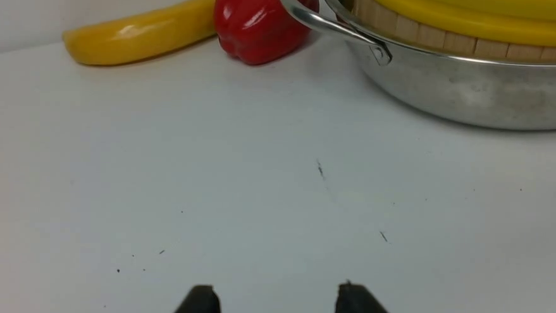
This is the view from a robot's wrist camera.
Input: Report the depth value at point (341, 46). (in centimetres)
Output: 47.9cm
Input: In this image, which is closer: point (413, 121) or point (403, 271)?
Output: point (403, 271)
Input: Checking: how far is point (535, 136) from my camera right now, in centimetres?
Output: 36.9cm
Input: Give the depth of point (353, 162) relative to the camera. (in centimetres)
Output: 35.7cm
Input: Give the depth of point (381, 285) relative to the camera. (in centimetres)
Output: 27.9cm
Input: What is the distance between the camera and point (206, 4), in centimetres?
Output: 47.9cm
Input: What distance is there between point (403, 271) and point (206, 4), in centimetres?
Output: 29.4cm
